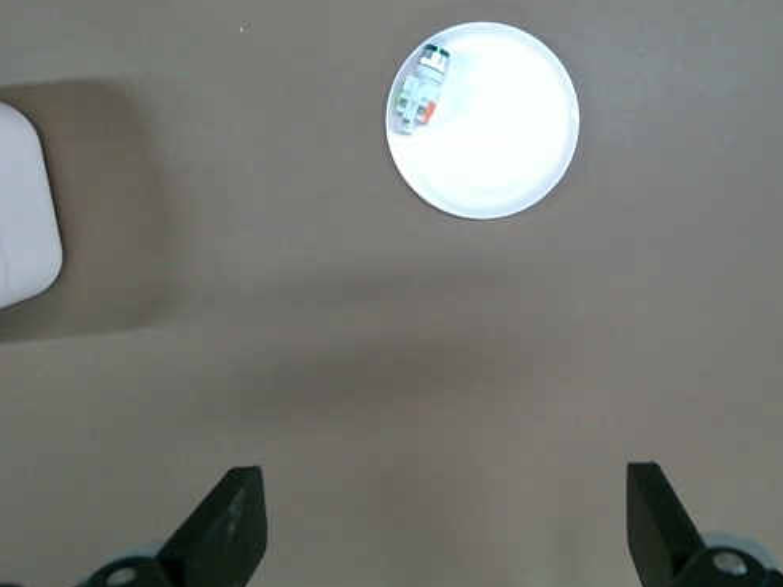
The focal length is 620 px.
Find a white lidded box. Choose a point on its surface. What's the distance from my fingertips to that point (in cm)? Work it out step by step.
Where the fingertips would meet: at (445, 476), depth ~ 16.4 cm
White lidded box: at (3, 220), depth ~ 53.6 cm
Forward = object depth - fingertip depth = 53.6 - 16.4 = 37.2 cm
Right of the fingertips ~ -41.3 cm
Down from the fingertips ~ -8.8 cm
Distance = sqrt(forward**2 + right**2 + down**2) = sqrt(37.2**2 + (-41.3)**2 + (-8.8)**2) = 56.3 cm
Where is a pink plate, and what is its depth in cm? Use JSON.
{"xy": [505, 147], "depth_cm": 60.2}
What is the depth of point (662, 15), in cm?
58.3
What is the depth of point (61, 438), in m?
0.66
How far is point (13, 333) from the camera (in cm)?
64.7
